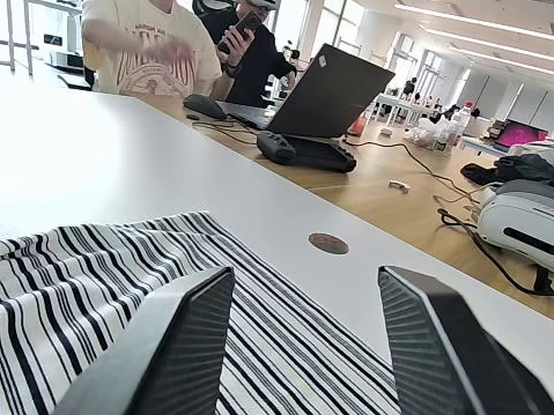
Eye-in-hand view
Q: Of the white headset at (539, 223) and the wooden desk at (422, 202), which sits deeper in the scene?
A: The wooden desk is the farther one.
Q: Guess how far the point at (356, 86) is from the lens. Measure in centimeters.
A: 90.1 centimeters or so.
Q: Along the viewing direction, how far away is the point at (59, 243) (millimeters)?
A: Roughly 307 millimeters from the viewpoint.
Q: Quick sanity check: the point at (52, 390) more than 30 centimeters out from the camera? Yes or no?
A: No
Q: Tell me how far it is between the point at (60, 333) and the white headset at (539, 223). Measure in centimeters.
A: Around 59.3 centimeters.
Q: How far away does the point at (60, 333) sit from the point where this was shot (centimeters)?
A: Looks like 22.0 centimeters.
